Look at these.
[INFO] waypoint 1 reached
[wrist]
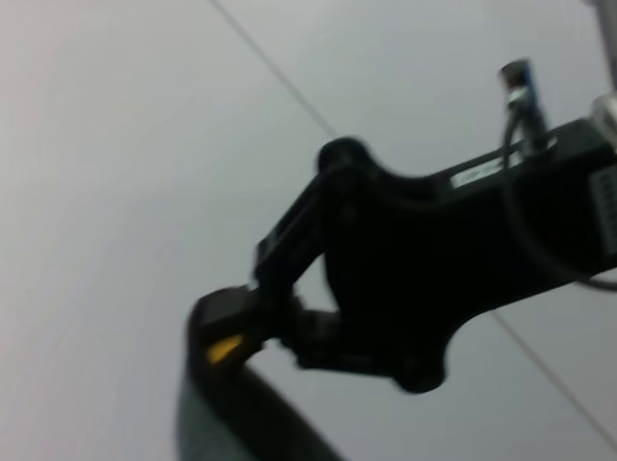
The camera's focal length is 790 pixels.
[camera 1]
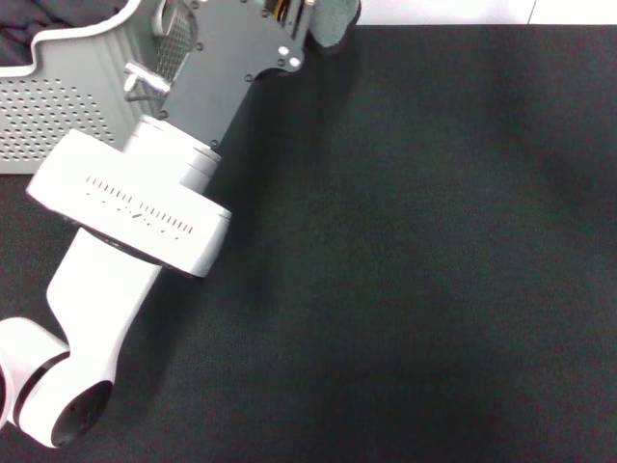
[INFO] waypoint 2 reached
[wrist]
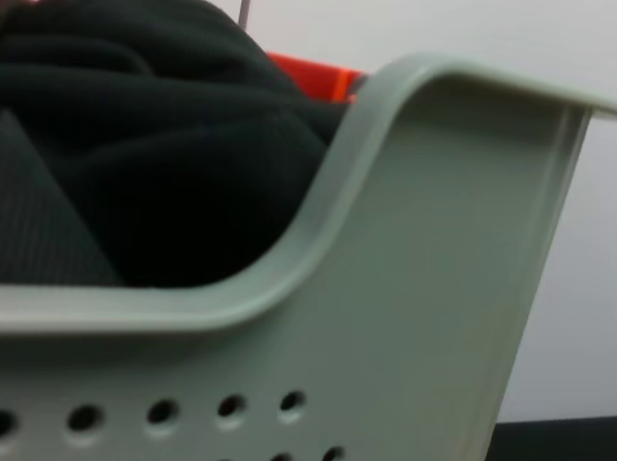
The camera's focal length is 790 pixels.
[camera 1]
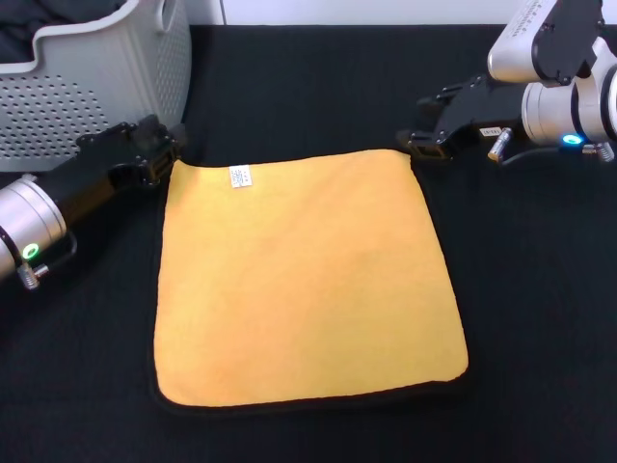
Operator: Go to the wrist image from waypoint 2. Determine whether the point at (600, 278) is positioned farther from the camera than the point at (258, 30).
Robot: yes
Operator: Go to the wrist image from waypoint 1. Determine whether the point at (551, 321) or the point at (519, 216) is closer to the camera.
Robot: the point at (519, 216)
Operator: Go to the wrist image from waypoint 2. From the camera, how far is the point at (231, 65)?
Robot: 21.1 cm
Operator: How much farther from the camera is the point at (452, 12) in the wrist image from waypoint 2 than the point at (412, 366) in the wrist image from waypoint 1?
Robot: 16.7 cm
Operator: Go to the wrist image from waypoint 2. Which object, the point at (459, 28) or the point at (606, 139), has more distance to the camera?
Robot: the point at (606, 139)
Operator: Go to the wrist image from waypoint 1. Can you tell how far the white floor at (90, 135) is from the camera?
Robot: 57.4 cm
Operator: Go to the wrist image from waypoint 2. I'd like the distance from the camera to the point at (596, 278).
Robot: 50.1 cm
